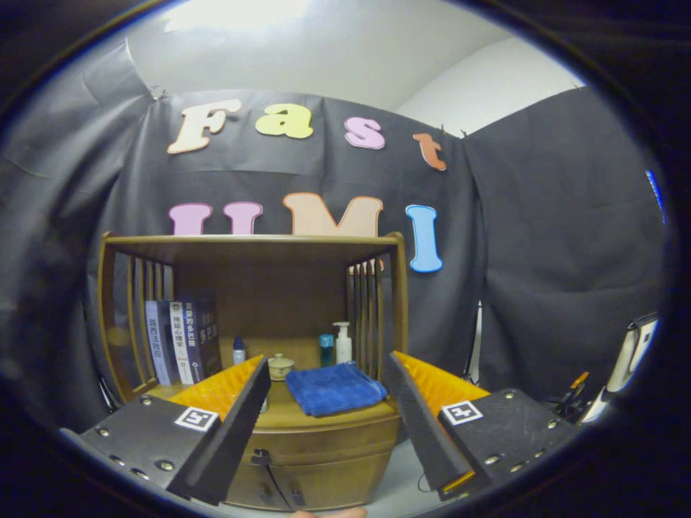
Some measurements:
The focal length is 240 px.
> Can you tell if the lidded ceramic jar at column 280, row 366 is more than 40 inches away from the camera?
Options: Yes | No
No
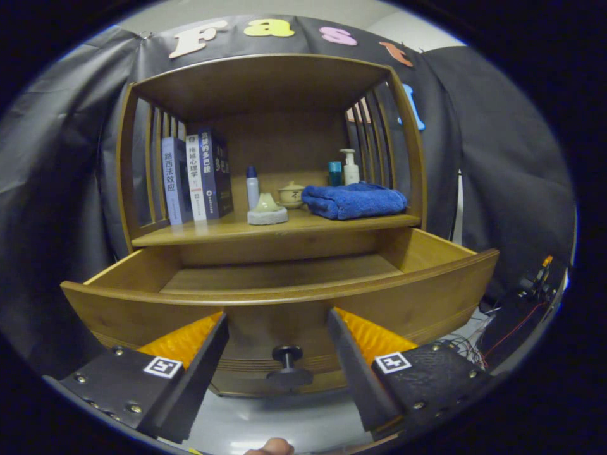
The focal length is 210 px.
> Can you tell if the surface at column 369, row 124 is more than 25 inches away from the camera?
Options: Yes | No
No
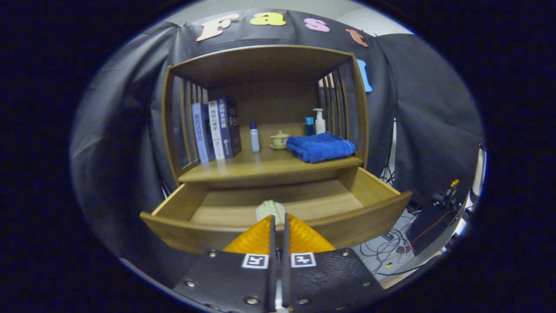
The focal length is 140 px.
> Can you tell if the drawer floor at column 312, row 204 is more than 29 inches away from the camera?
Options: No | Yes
No
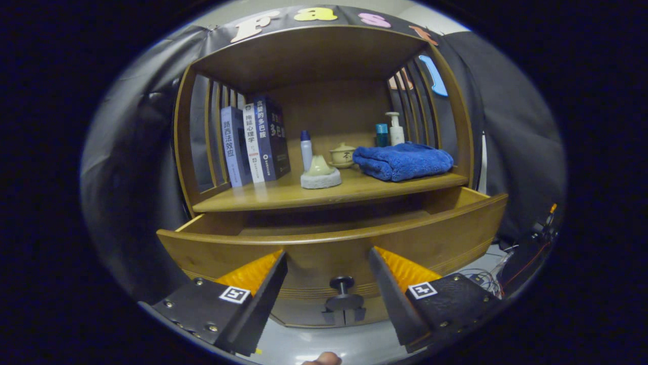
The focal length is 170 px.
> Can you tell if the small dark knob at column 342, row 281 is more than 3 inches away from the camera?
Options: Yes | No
Yes
